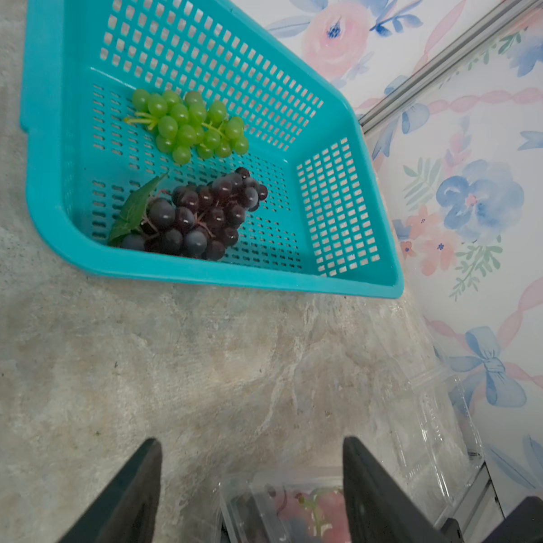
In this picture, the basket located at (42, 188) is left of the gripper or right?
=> left
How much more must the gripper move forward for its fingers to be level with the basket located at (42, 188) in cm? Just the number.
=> 7.1
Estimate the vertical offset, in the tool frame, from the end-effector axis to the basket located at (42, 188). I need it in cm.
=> up by 6.1
